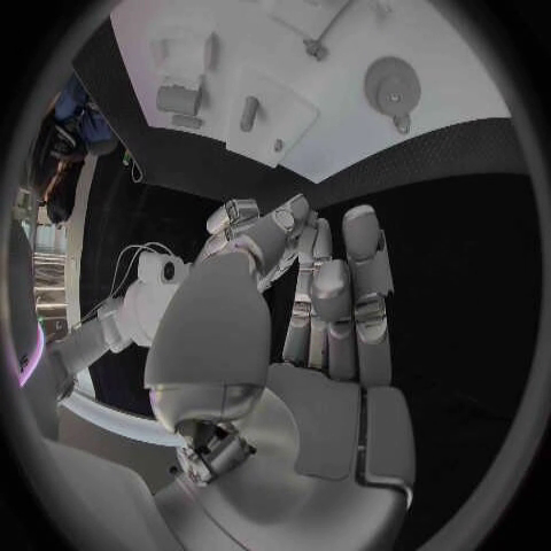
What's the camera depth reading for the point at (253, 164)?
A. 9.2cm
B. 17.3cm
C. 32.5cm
C. 32.5cm
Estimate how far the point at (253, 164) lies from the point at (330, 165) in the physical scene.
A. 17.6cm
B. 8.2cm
A. 17.6cm
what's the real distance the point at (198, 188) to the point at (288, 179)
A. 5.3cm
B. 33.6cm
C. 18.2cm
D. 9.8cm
B. 33.6cm
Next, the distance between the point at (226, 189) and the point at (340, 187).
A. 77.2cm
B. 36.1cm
B. 36.1cm
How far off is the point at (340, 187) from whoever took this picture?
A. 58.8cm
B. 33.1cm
B. 33.1cm
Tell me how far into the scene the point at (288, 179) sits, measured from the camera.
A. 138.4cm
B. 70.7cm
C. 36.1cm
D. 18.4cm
C. 36.1cm
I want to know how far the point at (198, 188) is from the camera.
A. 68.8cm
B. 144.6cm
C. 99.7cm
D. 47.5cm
D. 47.5cm
